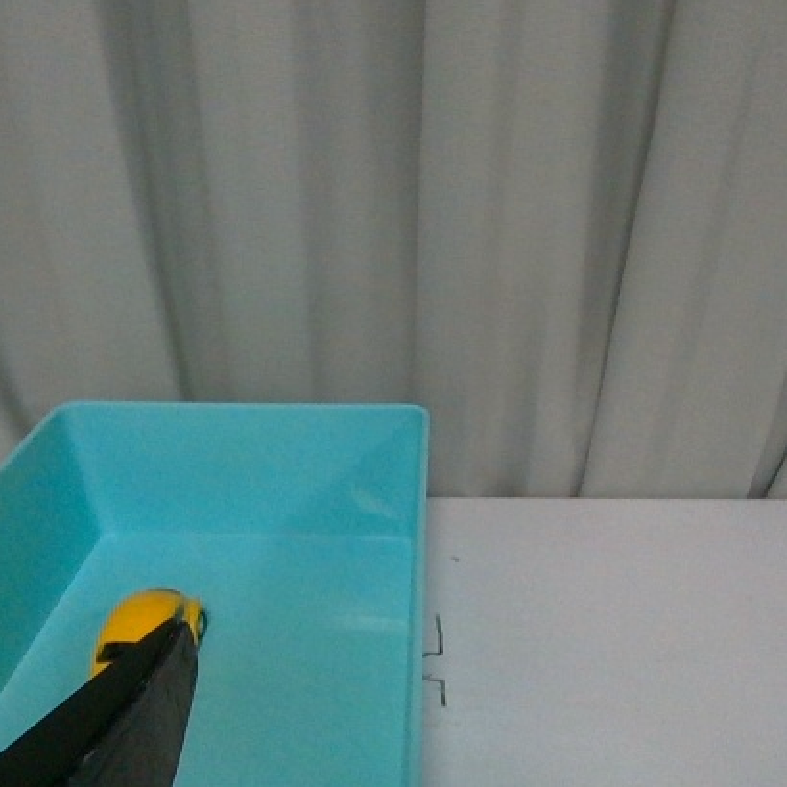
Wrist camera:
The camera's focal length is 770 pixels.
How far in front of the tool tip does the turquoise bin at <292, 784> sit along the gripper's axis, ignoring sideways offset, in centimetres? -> 16.4 centimetres
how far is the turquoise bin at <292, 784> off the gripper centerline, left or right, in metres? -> left 0.071 metres
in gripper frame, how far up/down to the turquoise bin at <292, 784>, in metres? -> down 0.247 metres
